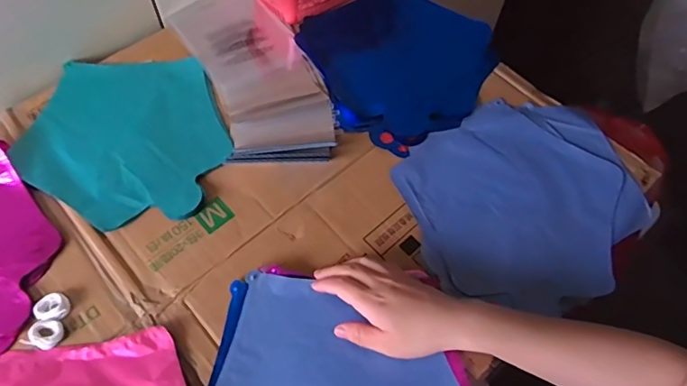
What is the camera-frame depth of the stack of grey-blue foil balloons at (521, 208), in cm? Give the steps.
Opposite edges: (479, 106), (589, 299)
True span parallel to the image plane ≈ 24.5 cm
Span in the image = sqrt((589 - 479)^2 + (299 - 106)^2) = 222 px
Focal length ≈ 510 px
Distance = focal length * true span / span in the image = 510 * 24.5 / 222 = 56.3 cm
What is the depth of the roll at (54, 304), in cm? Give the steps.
Opposite edges: (32, 307), (71, 307)
True span parallel to the image plane ≈ 3.5 cm
Span in the image = 71 - 32 = 39 px
Distance = focal length * true span / span in the image = 510 * 3.5 / 39 = 45.8 cm
